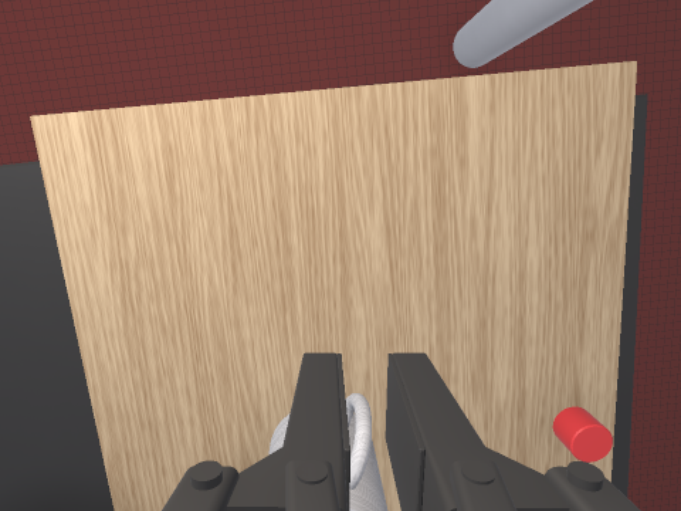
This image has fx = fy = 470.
What's the distance to the cylinder located at (582, 435) from the camera position?
0.343m
What is the true 3D distance from the spot at (680, 338) to the cylinder located at (582, 435)?
1.081m
Give an estimate of the distance between the spot at (64, 31) and the spot at (555, 102).
1.044m
Need depth of the spot at (527, 75) from the camera.
0.321m
What is the direct line distance between the spot at (474, 205) and the spot at (58, 442)?
0.362m
Estimate how far from the lens the spot at (680, 338) is.
1.194m
If I'm looking through this camera, how far away is the spot at (64, 31)?
0.979m
From this vantage point, how far off is the spot at (19, 430)?
0.347m
